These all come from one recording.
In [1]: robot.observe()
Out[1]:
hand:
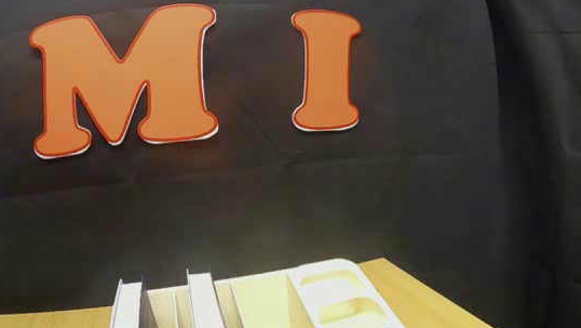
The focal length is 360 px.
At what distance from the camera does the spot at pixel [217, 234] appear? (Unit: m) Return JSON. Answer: {"answer_m": 0.677}
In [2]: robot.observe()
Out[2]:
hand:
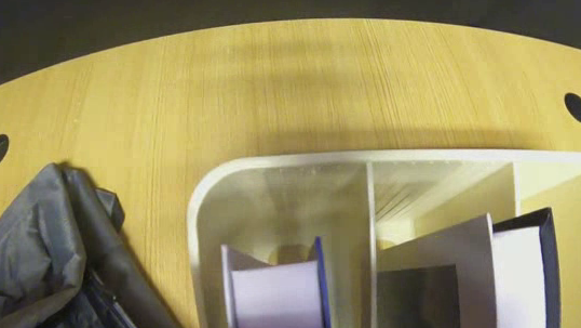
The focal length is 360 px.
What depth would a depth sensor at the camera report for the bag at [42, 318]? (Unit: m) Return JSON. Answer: {"answer_m": 0.152}
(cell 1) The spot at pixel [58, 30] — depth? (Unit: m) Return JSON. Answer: {"answer_m": 0.490}
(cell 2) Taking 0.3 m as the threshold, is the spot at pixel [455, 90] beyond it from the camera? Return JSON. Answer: {"answer": true}
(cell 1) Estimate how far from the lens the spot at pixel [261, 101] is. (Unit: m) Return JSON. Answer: {"answer_m": 0.649}
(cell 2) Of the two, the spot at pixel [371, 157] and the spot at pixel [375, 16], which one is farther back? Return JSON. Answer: {"answer": "spot at pixel [375, 16]"}
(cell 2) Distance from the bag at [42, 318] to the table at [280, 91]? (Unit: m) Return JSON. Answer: {"answer_m": 0.340}
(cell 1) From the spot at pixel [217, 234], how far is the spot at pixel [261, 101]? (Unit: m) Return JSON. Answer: {"answer_m": 0.309}
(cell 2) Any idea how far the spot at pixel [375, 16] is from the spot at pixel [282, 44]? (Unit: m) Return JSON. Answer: {"answer_m": 0.136}
